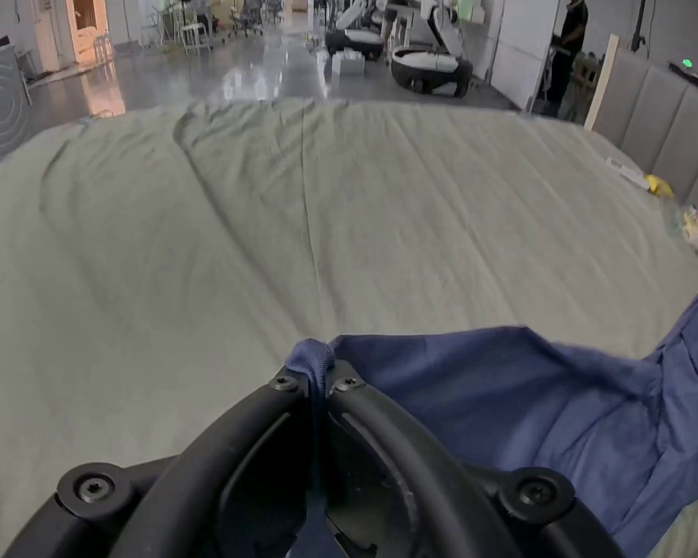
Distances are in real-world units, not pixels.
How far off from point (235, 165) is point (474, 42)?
3.898 meters

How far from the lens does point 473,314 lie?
33.2cm

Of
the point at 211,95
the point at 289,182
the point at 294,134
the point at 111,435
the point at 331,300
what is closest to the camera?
the point at 111,435

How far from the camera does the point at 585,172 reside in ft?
2.010

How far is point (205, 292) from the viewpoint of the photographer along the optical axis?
31.1cm

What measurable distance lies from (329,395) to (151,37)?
702.6 centimetres

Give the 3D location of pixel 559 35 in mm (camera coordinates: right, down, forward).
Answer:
(2677, -2718, 2380)

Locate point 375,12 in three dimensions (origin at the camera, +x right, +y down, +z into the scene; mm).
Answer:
(422, -3195, 2832)

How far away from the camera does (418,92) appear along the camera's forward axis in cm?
230.3

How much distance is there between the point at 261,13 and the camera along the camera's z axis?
13.938 feet

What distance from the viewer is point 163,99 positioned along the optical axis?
216.3cm

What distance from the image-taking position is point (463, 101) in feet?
7.635

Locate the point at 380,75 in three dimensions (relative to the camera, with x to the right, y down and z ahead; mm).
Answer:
(365, -2050, 2697)

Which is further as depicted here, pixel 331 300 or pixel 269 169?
pixel 269 169

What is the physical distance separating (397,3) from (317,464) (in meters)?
3.965

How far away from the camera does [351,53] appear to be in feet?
8.791

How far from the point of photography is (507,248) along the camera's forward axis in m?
0.407

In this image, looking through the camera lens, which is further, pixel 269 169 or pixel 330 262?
pixel 269 169

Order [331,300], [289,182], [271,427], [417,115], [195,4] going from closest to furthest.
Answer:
[271,427]
[331,300]
[289,182]
[417,115]
[195,4]

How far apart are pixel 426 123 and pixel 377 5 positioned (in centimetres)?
336.4

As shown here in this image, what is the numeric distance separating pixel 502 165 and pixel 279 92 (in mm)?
2320

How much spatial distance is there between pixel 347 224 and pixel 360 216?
26mm

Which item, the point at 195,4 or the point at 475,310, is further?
the point at 195,4
